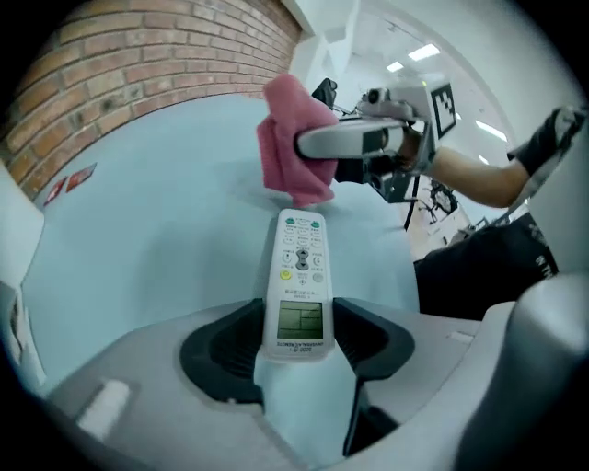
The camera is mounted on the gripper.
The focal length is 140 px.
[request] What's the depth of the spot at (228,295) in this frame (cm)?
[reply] 9.9
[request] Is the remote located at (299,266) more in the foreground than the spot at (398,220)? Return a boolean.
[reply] true
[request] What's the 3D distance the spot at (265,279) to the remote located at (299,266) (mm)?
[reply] 36
